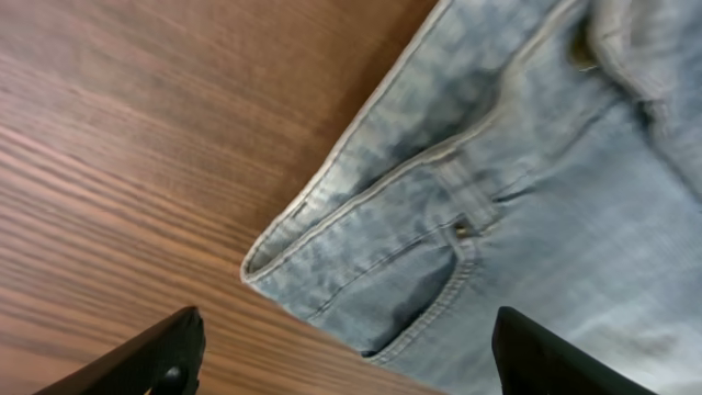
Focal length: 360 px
From the gripper's perspective, how far above or below its aim is the denim? (Unit: m)
0.009 up
How far does the denim sit to either side of the jaws? (Unit: m)
0.063 right
How far ahead along the tool axis is the denim from the TCP? (Unit: m)
0.063
